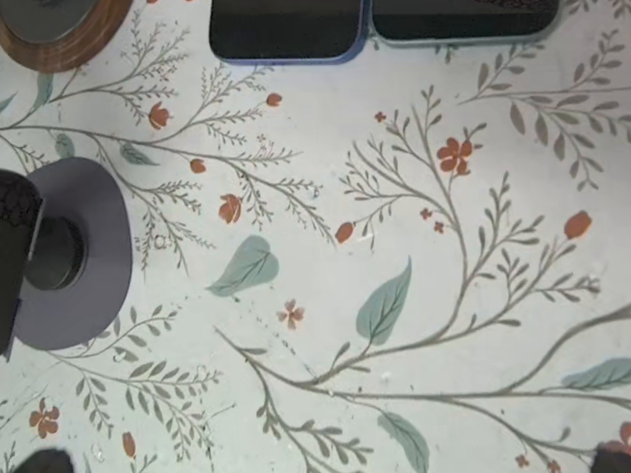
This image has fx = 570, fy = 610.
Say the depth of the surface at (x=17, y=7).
about 11.1 in
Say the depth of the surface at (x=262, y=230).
about 9.5 in
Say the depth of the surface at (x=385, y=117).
about 8.7 in
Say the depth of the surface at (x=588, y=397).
about 7.7 in
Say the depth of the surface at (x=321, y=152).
about 9.1 in
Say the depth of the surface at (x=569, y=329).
about 7.7 in
